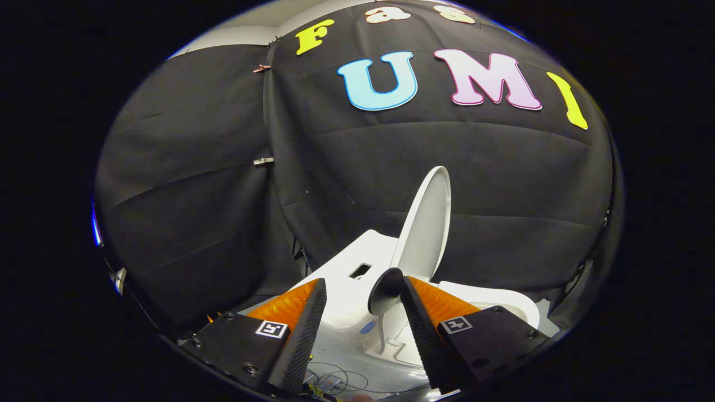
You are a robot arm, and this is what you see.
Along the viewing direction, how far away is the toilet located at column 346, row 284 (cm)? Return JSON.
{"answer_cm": 34.4}
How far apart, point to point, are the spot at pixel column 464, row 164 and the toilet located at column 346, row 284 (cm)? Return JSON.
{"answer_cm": 51.4}
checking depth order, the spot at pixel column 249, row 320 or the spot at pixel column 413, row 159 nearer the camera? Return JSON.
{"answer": "spot at pixel column 249, row 320"}
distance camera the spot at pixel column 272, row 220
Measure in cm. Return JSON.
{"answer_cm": 91.1}
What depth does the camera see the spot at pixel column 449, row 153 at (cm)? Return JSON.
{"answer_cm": 51.3}
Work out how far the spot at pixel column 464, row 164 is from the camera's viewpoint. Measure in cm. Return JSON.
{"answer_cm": 49.9}
